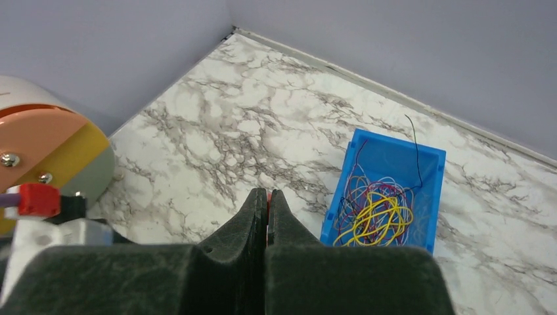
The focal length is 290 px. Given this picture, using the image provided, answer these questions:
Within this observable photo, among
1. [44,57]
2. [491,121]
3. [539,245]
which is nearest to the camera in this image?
[539,245]

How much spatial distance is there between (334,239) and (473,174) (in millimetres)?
318

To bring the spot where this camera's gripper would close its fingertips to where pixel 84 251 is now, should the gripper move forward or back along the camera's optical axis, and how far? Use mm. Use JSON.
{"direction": "back", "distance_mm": 115}

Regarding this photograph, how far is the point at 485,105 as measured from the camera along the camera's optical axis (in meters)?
0.582

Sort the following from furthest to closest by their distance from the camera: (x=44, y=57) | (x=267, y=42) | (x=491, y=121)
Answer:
1. (x=267, y=42)
2. (x=491, y=121)
3. (x=44, y=57)

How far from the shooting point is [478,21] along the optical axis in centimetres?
48.1

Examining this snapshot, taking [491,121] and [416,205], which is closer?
[416,205]

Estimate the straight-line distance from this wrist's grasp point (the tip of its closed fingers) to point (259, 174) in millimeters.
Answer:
452

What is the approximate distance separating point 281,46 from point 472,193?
0.590m

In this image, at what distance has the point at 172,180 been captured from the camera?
60.8 cm

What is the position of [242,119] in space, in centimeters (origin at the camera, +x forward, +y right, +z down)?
(67.9, -8.9, -9.4)

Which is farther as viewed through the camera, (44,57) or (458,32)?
(44,57)

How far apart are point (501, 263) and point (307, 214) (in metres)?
0.338

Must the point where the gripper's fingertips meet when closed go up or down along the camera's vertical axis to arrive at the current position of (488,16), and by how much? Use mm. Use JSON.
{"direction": "up", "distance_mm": 256}

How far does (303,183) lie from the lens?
0.581m

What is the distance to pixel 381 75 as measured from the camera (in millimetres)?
686

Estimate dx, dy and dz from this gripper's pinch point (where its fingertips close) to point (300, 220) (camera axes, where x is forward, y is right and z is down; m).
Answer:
(0.392, 0.044, 0.097)

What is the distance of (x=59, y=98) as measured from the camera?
0.602 meters

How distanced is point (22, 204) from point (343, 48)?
0.689 meters

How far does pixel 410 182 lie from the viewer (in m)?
0.539

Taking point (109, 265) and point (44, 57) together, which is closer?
point (109, 265)

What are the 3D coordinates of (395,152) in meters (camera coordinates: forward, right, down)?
(0.498, 0.202, -0.012)

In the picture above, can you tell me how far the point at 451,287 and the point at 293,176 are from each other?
0.334 meters

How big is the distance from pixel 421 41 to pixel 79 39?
0.698 m

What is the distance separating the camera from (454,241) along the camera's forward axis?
499mm

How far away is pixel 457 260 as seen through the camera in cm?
48.4

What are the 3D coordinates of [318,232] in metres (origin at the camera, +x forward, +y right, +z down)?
(0.527, 0.072, 0.136)
